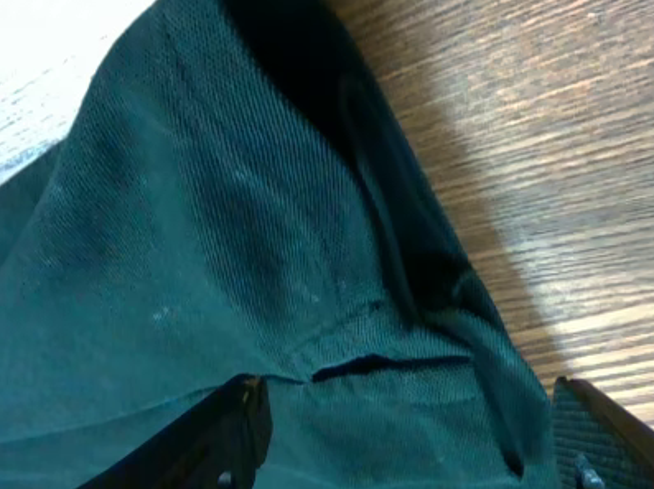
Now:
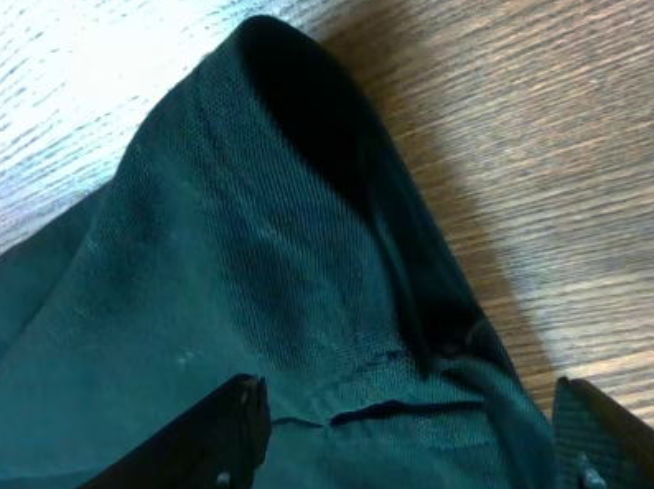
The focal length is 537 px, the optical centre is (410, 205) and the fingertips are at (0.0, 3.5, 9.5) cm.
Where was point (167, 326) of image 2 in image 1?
[140, 278]
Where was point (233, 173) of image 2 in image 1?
[203, 108]
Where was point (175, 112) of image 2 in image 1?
[140, 40]
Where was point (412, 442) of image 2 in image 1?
[396, 398]
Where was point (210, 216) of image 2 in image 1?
[180, 156]
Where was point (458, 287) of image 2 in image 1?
[446, 239]
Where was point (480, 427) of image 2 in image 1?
[466, 382]
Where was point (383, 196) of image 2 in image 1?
[367, 141]
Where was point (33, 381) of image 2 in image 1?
[2, 338]
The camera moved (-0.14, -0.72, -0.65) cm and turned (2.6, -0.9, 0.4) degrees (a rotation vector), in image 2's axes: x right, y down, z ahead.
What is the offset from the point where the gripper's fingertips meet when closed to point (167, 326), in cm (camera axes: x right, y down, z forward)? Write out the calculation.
Match in image 1: (140, 278)
Lens distortion: small
Corrected for the turn = (140, 278) rotated by (-2.6, 0.9, -0.4) degrees = (149, 304)
Disparity in y = 304 - 326 = -22 px
Pixels from centre = 304 - 205 = 99 px
Depth = (focal length × move down - pixels from centre × move ahead) / disparity = (537 × (-0.72) - 99 × (-0.65)) / (-22) = (-386.64 - (-64.35)) / (-22) = -322.29 / (-22) = 14.6 cm
Right of the camera = (x - centre x) × depth / focal length = (167 - 410) × 14.6 / 537 = -6.6 cm
Down from the camera = (y - centre y) × depth / focal length = (326 - 205) × 14.6 / 537 = 3.3 cm
Offset = (right, down, depth) - fingertips = (-6.6, 3.3, 14.6) - (0.0, 3.5, 9.5) = (-6.6, -0.2, 5.1) cm
Would the fingertips close on that exact spot? no
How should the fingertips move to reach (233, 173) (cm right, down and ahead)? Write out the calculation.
Match in image 1: (203, 108)
Lens distortion: small
Corrected for the turn = (203, 108) rotated by (-2.6, 0.9, -0.4) degrees = (213, 135)
Disparity in y = 135 - 173 = -38 px
Pixels from centre = 135 - 205 = -70 px
Depth = (focal length × move down - pixels from centre × move ahead) / disparity = (537 × (-0.72) - (-70) × (-0.65)) / (-38) = (-386.64 - 45.5) / (-38) = -432.14 / (-38) = 11.4 cm
Right of the camera = (x - centre x) × depth / focal length = (233 - 410) × 11.4 / 537 = -3.8 cm
Down from the camera = (y - centre y) × depth / focal length = (173 - 205) × 11.4 / 537 = -0.7 cm
Offset = (right, down, depth) - fingertips = (-3.8, -0.7, 11.4) - (0.0, 3.5, 9.5) = (-3.8, -4.2, 1.9) cm
Would the fingertips close on that exact spot? no
